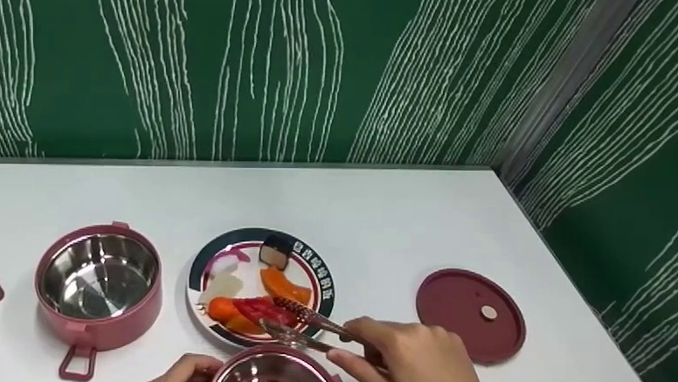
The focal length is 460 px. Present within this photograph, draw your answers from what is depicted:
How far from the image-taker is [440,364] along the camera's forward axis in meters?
0.412

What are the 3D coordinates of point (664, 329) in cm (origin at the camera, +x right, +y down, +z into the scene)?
(44.0, 19.2, 72.4)

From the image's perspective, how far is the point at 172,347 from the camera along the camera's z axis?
1.748ft

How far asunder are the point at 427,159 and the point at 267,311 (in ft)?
1.874

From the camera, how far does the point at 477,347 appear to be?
64.3cm

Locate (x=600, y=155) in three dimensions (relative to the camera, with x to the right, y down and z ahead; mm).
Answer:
(405, -54, 827)

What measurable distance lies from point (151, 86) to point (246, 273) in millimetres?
329

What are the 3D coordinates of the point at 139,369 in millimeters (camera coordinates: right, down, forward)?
(-234, 210, 501)

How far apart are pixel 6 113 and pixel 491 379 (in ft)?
2.607

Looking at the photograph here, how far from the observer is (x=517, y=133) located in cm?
96.4

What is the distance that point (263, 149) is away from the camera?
0.837 meters

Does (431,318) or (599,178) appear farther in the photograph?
(599,178)

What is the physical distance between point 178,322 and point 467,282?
41.9 cm

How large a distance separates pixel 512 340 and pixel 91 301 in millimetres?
558

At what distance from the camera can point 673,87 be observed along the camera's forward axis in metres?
0.739

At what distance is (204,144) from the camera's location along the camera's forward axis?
0.796 m

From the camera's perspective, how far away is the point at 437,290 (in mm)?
694

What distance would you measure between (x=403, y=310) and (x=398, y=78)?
0.374 metres

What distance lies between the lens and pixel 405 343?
415 mm
